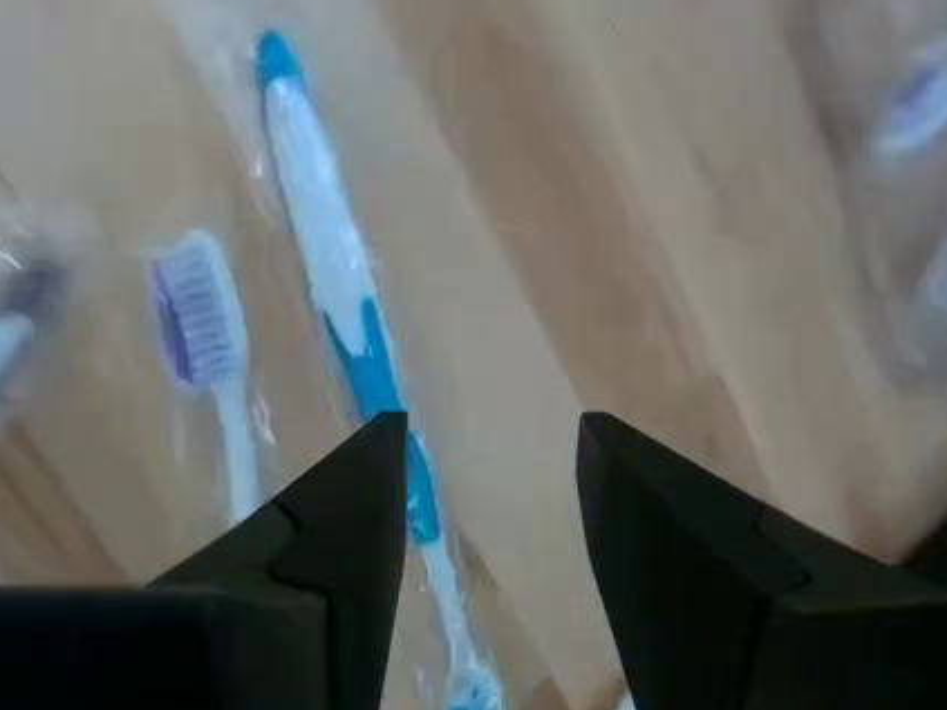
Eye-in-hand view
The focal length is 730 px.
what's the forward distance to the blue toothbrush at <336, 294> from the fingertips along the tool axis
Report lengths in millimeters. Roughly 55 mm.
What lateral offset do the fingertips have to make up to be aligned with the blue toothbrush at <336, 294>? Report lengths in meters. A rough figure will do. From here, 0.03 m to the left.
